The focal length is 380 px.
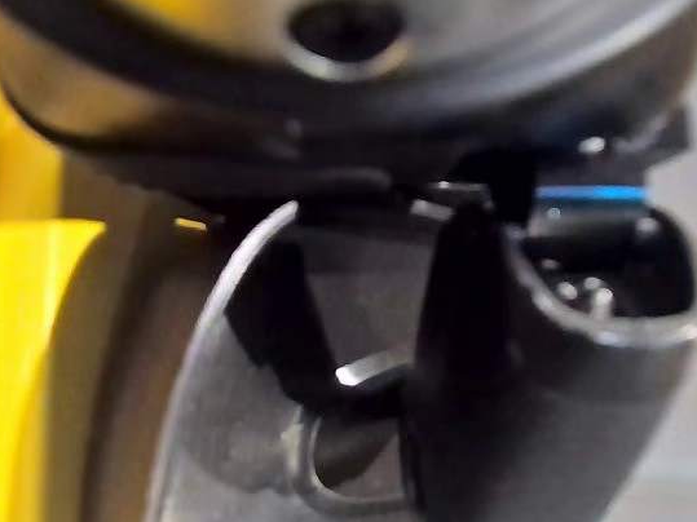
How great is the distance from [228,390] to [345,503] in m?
0.051

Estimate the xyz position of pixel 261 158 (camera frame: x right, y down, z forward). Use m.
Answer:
(-0.013, -0.015, 0.059)

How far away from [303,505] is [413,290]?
6.7 cm

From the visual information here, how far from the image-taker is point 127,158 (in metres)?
0.061

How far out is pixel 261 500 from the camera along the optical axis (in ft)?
0.322

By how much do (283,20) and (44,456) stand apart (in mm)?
100

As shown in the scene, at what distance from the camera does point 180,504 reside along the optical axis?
0.085 meters

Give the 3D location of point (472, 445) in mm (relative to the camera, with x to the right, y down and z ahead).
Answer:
(20, 29, 60)

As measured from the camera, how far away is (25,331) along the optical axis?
82mm

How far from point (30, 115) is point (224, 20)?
33 millimetres

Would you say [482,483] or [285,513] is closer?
[482,483]

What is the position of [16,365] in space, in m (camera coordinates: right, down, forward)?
(-0.071, 0.022, 0.080)

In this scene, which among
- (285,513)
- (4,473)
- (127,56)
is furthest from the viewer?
(285,513)

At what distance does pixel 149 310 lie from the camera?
8.7cm

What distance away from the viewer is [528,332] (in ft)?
0.162

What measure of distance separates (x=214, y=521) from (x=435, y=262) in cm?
8.2

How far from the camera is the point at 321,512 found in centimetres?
10.3

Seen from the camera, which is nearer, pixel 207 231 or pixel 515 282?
pixel 515 282

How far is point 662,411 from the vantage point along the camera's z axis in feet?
0.168

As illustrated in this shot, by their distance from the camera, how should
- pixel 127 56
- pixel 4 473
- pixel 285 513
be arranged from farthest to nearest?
pixel 285 513
pixel 4 473
pixel 127 56

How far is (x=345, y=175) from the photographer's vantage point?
6.1 centimetres

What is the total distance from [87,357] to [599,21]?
0.357 feet

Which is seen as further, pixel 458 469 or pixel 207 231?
pixel 207 231
